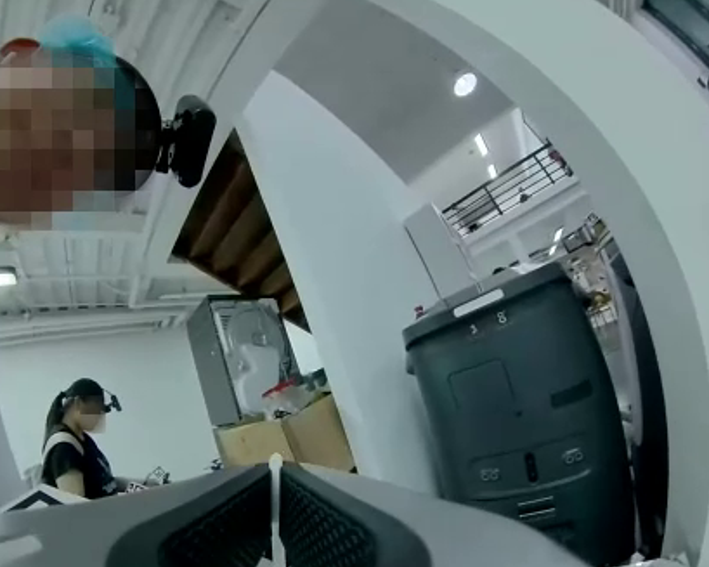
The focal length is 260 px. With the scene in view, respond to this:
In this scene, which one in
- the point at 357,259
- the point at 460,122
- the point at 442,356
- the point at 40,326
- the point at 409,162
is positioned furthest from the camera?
the point at 409,162

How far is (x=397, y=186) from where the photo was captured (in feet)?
9.05

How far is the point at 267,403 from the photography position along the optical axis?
1141 millimetres

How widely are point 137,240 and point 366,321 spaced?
1.86m

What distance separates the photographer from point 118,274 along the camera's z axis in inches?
76.80

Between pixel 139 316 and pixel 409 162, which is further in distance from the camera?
pixel 409 162

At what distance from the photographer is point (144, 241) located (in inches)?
63.17

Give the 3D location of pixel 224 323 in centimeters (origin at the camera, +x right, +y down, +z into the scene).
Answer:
(-80.3, 23.2, 148.5)

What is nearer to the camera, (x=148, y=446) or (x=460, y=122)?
(x=148, y=446)

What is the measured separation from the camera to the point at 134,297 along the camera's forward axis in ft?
6.51

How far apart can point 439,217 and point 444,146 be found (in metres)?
4.29

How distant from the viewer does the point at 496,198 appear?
16.473 ft

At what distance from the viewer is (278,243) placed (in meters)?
2.04

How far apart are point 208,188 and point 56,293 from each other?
6.740 ft

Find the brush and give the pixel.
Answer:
(278, 545)

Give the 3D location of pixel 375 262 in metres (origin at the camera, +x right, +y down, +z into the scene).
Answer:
(0.104, -0.104, 1.362)

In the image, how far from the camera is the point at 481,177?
5.33 metres

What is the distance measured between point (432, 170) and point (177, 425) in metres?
6.47
